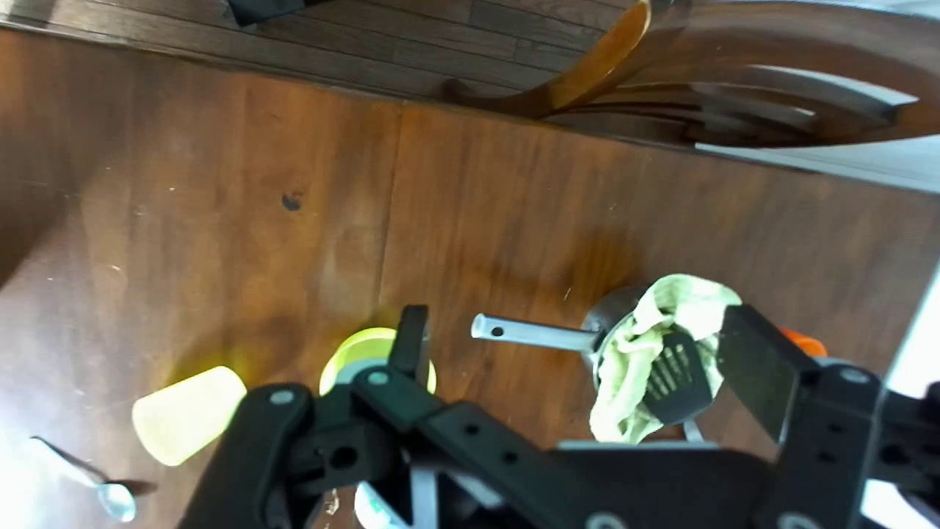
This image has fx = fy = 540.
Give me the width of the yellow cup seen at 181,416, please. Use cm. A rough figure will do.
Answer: 7 cm
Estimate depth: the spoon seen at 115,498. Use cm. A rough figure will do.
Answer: 59 cm
